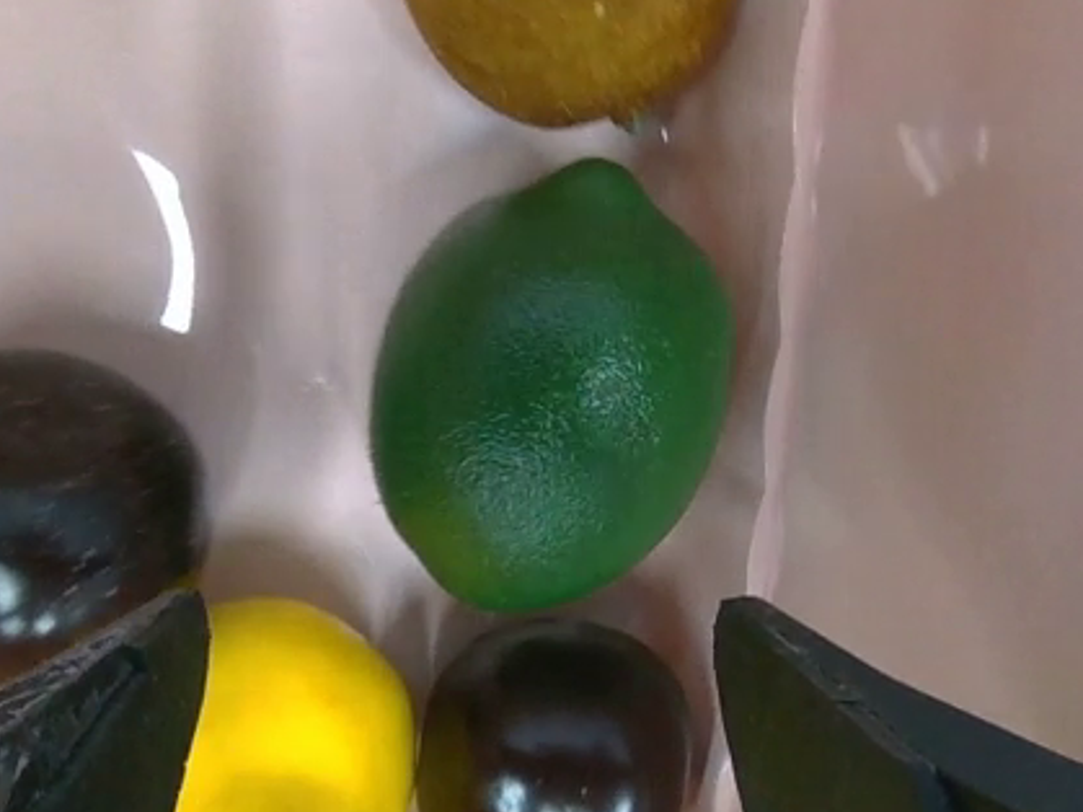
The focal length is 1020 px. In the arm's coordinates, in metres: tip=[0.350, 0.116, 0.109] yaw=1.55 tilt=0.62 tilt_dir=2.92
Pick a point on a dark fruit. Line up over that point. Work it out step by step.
Dark fruit: at (554, 735)
Going straight down, the gripper lands at: (433, 522)
Error right in the image ≈ 0.027 m
Error up in the image ≈ -0.052 m
Image right, in the arm's axes = (cos(yaw), sin(yaw)) = (cos(1.55), sin(1.55)) = (0.021, 1.000)
Image up, in the arm's axes = (-sin(yaw), cos(yaw)) = (-1.000, 0.021)
Move = error right · image right + error up · image up = 0.027 · (0.021, 1.000) + (-0.052) · (-1.000, 0.021) = (0.053, 0.026) m
New position = tip + move = (0.350, 0.116) + (0.053, 0.026) = (0.403, 0.142) m
Distance to move = √(0.053² + 0.026²) = 0.059 m
Lined up already (within 0.02 m)? 0.059 ≥ 0.02, so no
